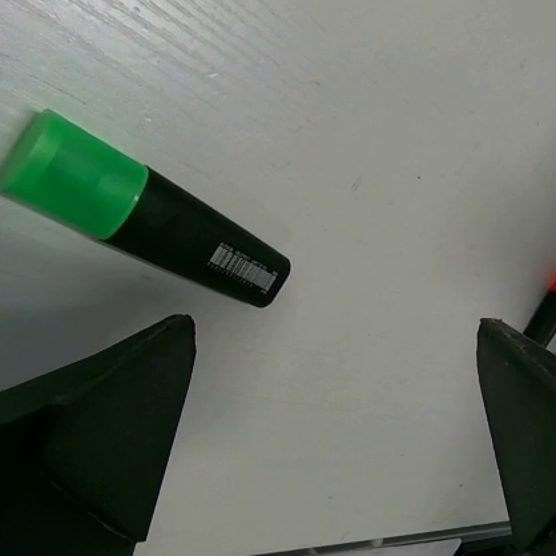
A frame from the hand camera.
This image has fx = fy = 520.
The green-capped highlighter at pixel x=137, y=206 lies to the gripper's left.
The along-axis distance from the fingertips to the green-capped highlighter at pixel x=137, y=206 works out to 3.5 cm.
